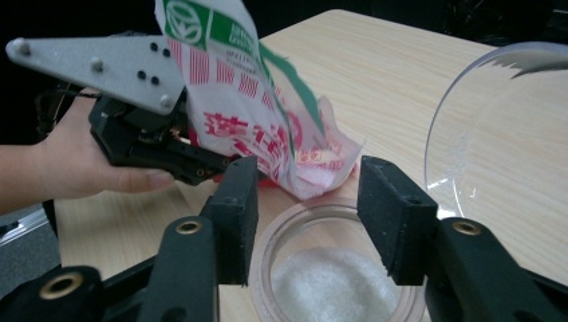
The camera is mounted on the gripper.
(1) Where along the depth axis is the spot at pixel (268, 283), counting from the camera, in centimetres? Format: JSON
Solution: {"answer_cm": 13.4}
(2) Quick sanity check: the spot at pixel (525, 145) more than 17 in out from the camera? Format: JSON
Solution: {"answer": false}
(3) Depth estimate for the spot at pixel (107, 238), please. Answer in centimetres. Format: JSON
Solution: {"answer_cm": 28.0}
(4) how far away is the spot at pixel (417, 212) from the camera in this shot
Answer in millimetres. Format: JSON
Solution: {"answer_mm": 70}
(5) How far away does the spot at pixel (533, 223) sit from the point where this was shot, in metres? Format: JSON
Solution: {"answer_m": 0.228}
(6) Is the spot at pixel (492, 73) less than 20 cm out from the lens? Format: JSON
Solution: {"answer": true}
